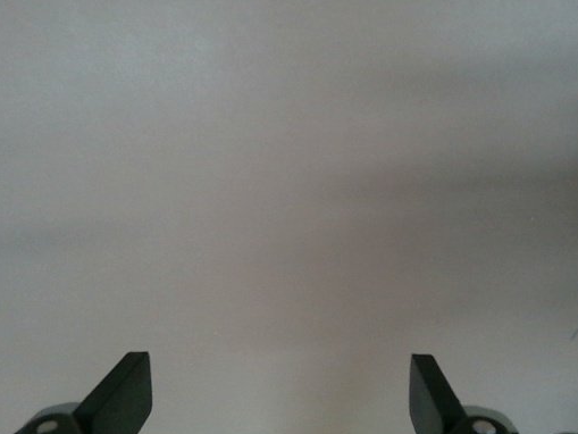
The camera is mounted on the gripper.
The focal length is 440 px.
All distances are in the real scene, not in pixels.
How far would I have to move to get from the spot at pixel column 375, row 186 to the spot at pixel column 483, row 105 in a straight line?
approx. 144 mm
Depth to the spot at pixel column 569, row 211, please.
approx. 496 mm
From the camera's viewpoint, is the spot at pixel column 375, row 186 closer in than the spot at pixel column 308, row 419? (Y/N)
Y
depth of the spot at pixel column 142, row 155
approx. 489 mm
